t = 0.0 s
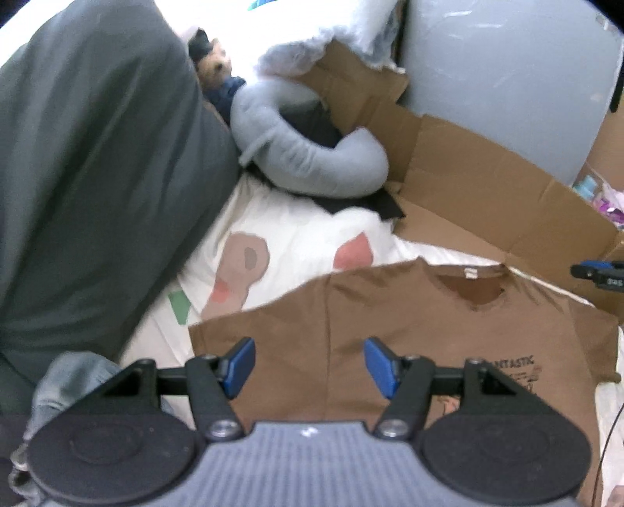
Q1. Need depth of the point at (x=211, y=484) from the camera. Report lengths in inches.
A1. 1.6 in.

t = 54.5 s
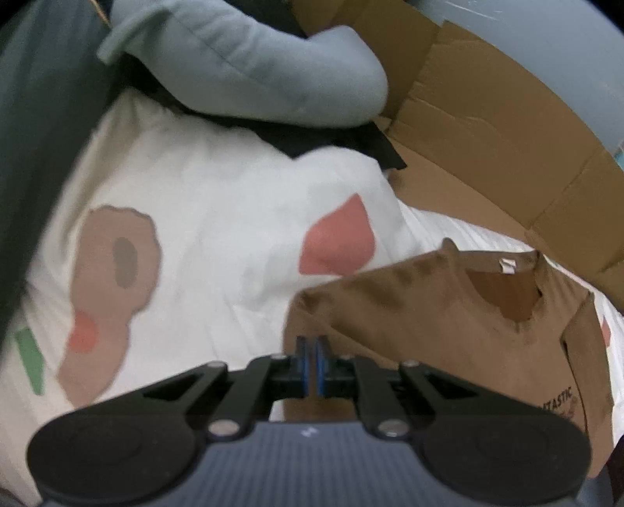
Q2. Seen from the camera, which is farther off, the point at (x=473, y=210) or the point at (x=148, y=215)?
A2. The point at (x=473, y=210).

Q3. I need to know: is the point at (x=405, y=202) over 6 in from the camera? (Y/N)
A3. Y.

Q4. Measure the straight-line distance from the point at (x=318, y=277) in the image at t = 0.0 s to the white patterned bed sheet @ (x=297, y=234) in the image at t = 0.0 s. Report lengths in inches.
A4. 2.9 in.

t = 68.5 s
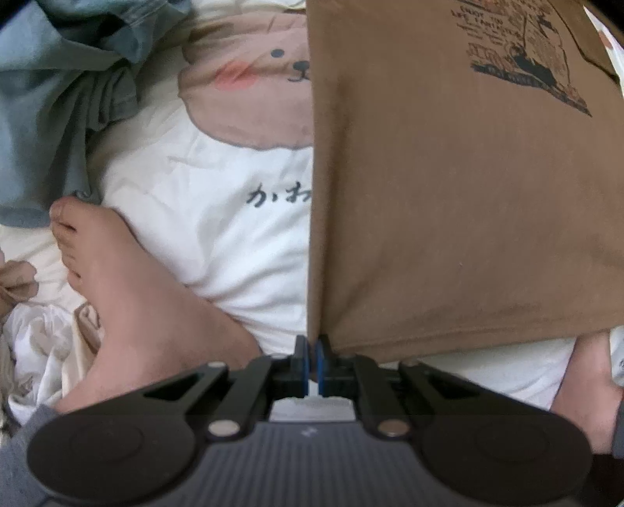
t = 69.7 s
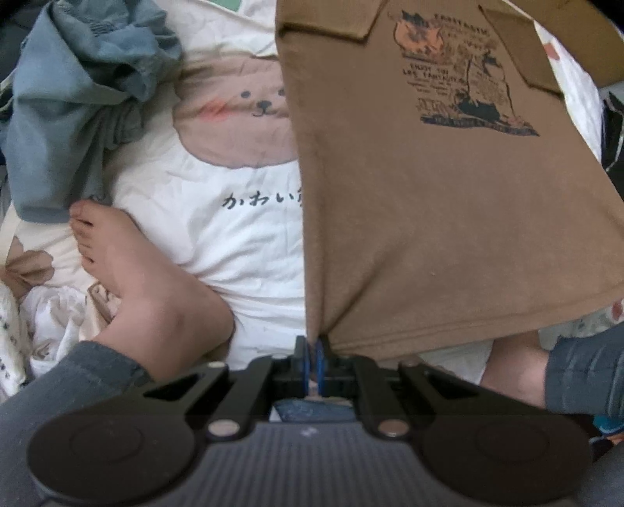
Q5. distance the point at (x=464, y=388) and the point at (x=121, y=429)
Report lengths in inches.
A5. 3.5 in.

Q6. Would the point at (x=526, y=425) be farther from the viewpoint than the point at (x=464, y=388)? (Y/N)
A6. N.

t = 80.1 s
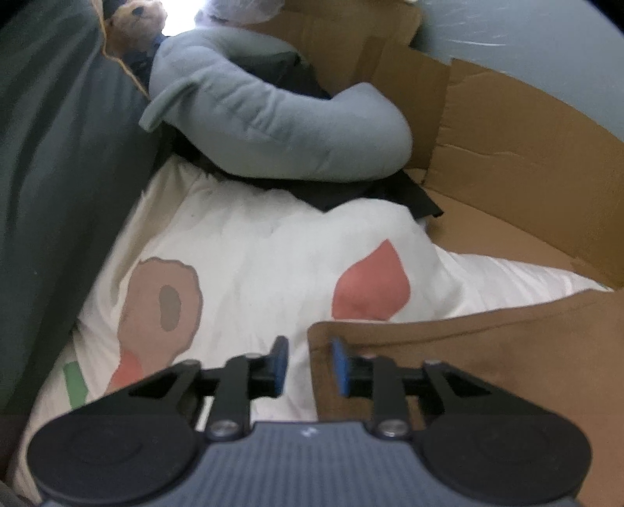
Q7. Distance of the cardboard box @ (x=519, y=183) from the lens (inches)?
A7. 12.7 in.

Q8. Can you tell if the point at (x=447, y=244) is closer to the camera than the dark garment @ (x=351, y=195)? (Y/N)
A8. N.

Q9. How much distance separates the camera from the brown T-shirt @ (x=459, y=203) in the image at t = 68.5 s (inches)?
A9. 6.6 in.

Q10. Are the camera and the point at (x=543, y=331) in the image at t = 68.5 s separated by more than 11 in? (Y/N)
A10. N.

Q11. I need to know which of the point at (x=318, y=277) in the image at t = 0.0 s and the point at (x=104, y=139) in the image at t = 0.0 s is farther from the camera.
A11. The point at (x=318, y=277) in the image at t = 0.0 s.

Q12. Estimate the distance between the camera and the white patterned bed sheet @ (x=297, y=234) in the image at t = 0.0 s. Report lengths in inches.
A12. 16.9 in.

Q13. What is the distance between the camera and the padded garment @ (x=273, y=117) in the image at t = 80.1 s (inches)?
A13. 7.7 in.

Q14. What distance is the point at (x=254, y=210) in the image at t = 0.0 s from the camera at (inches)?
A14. 17.9 in.

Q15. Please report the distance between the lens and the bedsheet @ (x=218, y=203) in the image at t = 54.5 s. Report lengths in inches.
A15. 7.2 in.

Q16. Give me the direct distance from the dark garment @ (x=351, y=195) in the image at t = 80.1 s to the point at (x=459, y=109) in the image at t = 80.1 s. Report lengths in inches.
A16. 9.2 in.

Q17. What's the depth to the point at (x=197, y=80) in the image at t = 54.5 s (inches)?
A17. 6.0 in.

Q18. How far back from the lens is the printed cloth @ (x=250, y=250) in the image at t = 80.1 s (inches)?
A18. 8.2 in.

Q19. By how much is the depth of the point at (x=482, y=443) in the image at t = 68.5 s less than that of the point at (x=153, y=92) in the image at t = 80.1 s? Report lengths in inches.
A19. 5.8 in.

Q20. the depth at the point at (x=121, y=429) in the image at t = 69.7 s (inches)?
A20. 1.8 in.

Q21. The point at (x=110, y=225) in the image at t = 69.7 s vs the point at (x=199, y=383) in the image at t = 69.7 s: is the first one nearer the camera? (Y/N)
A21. N.

